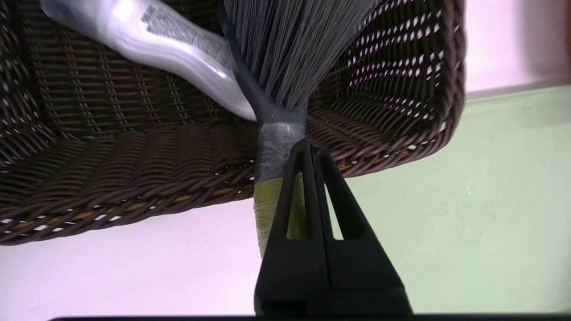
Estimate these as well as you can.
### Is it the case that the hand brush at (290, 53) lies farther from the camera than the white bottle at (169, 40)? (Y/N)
N

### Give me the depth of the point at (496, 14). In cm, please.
29.5 cm or so.

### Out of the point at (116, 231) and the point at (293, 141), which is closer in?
the point at (293, 141)

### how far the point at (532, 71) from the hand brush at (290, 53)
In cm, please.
It comes to 32.8 cm.

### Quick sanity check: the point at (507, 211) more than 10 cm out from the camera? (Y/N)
Y

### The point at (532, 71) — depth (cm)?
It's roughly 30.6 cm from the lens.

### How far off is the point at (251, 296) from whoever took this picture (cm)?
About 25.5 cm.

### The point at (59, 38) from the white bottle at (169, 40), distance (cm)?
Roughly 8.9 cm.

